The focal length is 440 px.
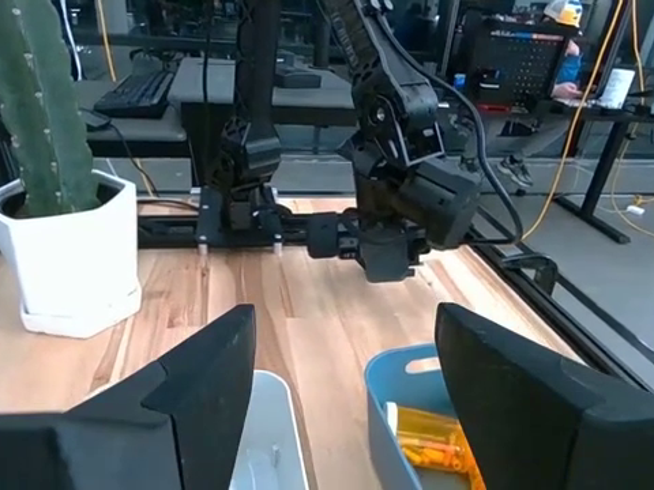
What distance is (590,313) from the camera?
7.167 ft

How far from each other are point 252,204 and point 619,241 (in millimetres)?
3045

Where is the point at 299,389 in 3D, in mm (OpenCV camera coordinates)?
(-26, 137, 417)

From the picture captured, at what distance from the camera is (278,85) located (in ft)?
3.480

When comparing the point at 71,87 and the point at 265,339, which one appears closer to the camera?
the point at 71,87

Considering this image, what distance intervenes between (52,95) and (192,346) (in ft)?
1.318

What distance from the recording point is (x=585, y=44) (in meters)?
2.496

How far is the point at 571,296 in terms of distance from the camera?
231.8 cm

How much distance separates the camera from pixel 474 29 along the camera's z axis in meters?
2.201

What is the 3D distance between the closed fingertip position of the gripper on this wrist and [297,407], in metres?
0.319

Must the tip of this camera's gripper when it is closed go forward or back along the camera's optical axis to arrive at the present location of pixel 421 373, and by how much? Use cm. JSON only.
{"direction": "forward", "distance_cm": 26.8}

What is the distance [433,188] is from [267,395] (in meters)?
0.244

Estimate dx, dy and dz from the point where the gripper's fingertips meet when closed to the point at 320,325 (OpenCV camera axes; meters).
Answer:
(-0.014, 0.073, 0.396)

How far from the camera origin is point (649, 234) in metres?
3.088

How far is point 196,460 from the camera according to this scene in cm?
6.6

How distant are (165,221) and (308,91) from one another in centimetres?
55.3

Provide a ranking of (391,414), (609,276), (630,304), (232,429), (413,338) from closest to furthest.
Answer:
(232,429) → (391,414) → (413,338) → (630,304) → (609,276)

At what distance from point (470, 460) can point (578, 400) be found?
329mm

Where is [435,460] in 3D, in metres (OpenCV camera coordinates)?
(0.085, 0.170, 0.351)

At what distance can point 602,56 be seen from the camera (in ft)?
8.534

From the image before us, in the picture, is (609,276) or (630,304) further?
(609,276)

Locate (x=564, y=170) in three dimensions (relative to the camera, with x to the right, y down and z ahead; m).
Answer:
(1.911, -0.598, 3.625)

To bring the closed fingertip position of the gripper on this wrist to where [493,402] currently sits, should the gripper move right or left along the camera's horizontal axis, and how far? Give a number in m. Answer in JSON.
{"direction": "right", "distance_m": 0.023}

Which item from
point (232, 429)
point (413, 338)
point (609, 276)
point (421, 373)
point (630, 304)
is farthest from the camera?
point (609, 276)

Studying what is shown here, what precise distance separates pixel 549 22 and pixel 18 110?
244.6 centimetres

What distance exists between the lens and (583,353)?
500mm

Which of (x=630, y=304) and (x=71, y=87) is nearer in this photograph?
(x=71, y=87)
